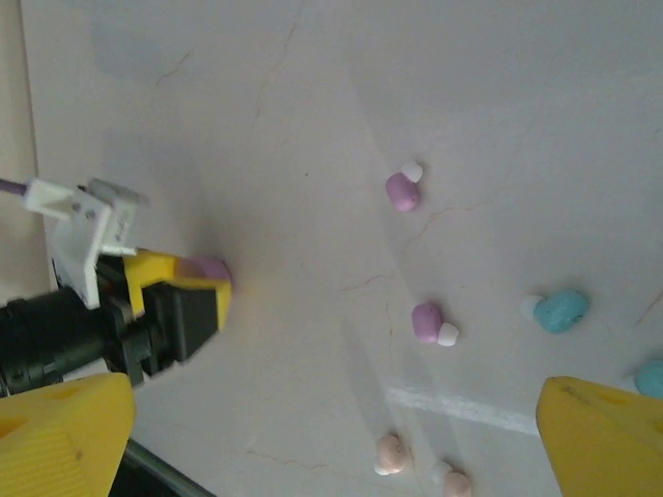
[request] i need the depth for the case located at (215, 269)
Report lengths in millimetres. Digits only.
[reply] 338
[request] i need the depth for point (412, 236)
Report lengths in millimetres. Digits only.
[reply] 232
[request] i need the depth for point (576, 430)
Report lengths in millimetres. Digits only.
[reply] 80
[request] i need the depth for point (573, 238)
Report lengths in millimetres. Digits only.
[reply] 180
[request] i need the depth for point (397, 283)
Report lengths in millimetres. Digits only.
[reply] 241
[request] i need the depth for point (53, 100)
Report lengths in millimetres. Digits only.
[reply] 588
